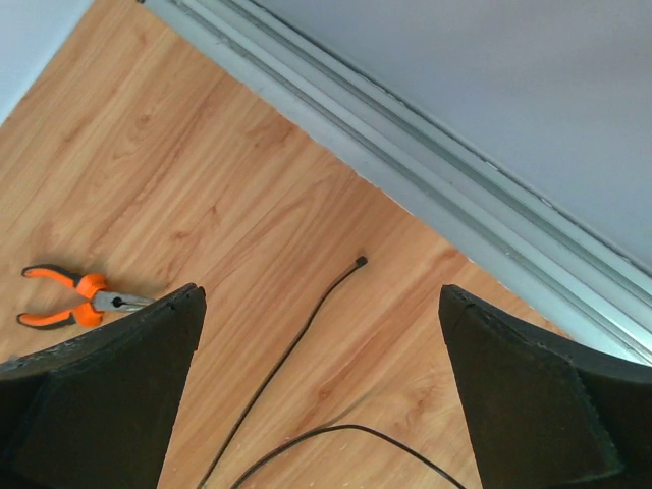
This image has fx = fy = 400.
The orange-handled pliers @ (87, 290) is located 11.0 in from the end effector's fingertips.
